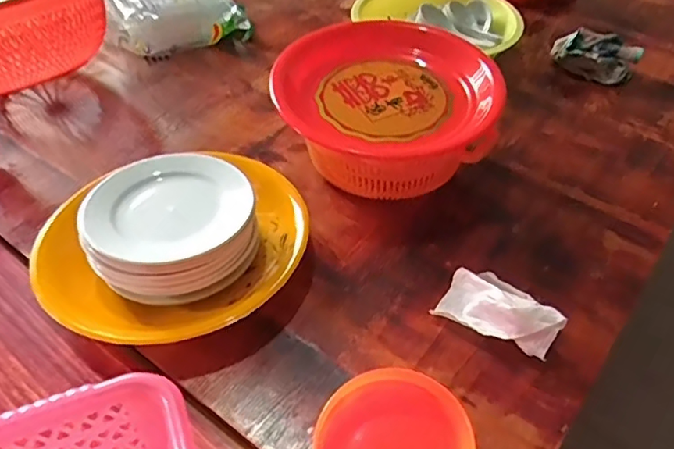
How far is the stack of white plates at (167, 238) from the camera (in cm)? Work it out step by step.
Edges: (76, 228), (257, 229)
Physical span ≈ 17.3 cm
Apparent span = sqrt((257 - 76)^2 + (229 - 228)^2) = 181 px
Focal length ≈ 550 px
Depth = focal length * physical span / apparent span = 550 * 17.3 / 181 = 52.6 cm
